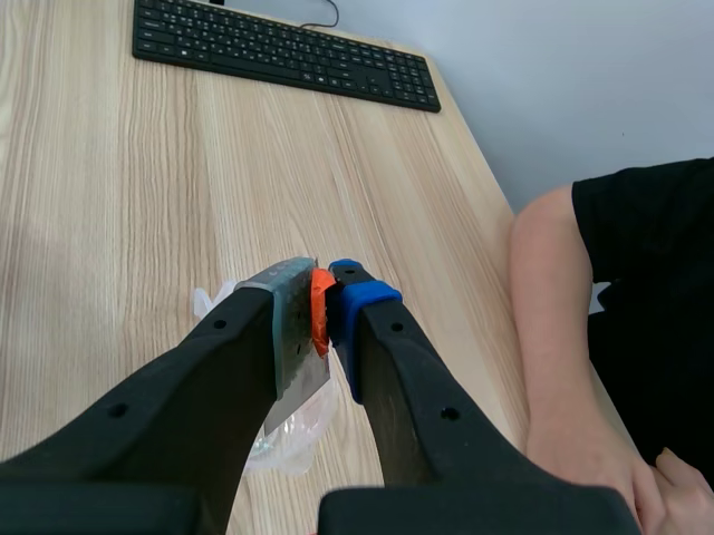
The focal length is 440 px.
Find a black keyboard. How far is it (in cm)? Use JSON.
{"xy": [278, 50], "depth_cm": 56.9}
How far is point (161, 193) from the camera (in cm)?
40.7
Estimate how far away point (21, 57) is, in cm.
43.1
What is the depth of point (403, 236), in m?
0.492
